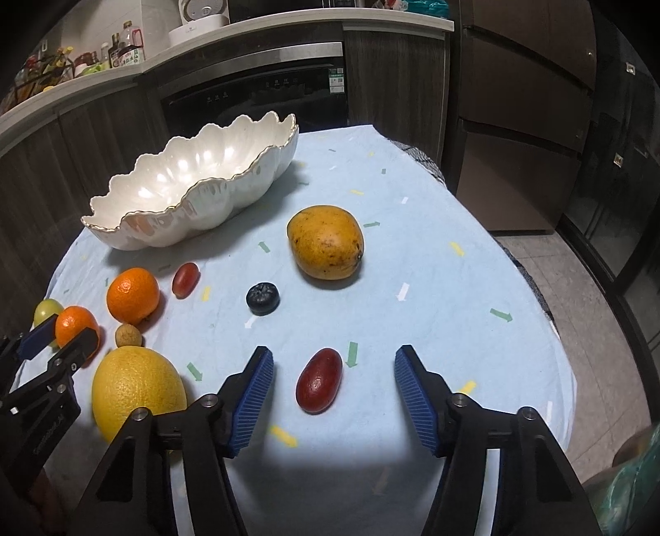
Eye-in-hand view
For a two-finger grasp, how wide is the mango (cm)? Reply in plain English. 4.6 centimetres or so.
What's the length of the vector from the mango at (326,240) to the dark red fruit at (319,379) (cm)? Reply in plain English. Looks like 7.8 centimetres.
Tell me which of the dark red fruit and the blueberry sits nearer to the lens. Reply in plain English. The closer one is the dark red fruit.
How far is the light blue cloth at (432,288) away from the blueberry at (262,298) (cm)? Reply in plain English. I'd say 10.8 centimetres.
